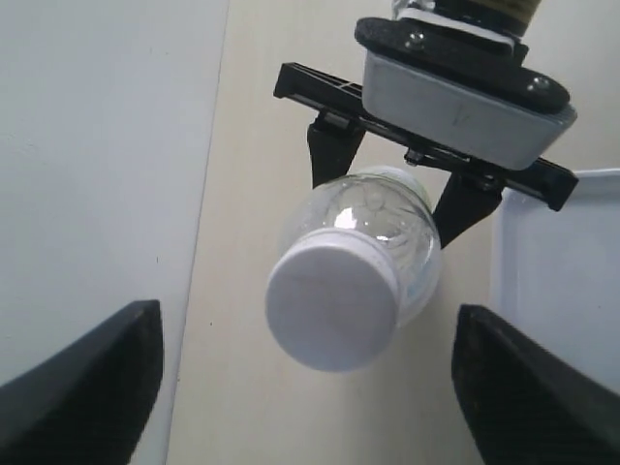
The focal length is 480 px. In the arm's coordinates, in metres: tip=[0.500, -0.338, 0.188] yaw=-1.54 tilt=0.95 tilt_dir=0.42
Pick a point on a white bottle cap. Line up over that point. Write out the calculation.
White bottle cap: pixel (332, 291)
Where the gripper would land: (324, 342)
Offset right in the image ~ 0.005 m
Offset up in the image ~ 0.011 m
Image right, in the arm's axes = (cos(yaw), sin(yaw)) = (cos(-1.54), sin(-1.54)) = (0.031, -1.000)
Image up, in the arm's axes = (-sin(yaw), cos(yaw)) = (1.000, 0.031)
Move = offset right * image right + offset up * image up = 0.005 * (0.031, -1.000) + 0.011 * (1.000, 0.031) = (0.011, -0.005) m
Target = tip + move = (0.500, -0.338) + (0.011, -0.005) = (0.511, -0.343) m
Length of the move = sqrt(0.011**2 + (-0.005)**2) = 0.012 m
Lined up to begin with (within 0.02 m)? 0.012 < 0.02, so yes
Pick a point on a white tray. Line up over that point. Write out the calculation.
White tray: pixel (556, 261)
Where the gripper would land: (324, 342)
Offset right in the image ~ 0.063 m
Offset up in the image ~ 0.093 m
Image right, in the arm's axes = (cos(yaw), sin(yaw)) = (cos(-1.54), sin(-1.54)) = (0.031, -1.000)
Image up, in the arm's axes = (-sin(yaw), cos(yaw)) = (1.000, 0.031)
Move = offset right * image right + offset up * image up = 0.063 * (0.031, -1.000) + 0.093 * (1.000, 0.031) = (0.095, -0.060) m
Target = tip + move = (0.500, -0.338) + (0.095, -0.060) = (0.595, -0.398) m
Length of the move = sqrt(0.095**2 + (-0.060)**2) = 0.112 m
Lined up to begin with (within 0.02 m)? 0.112 >= 0.02, so no
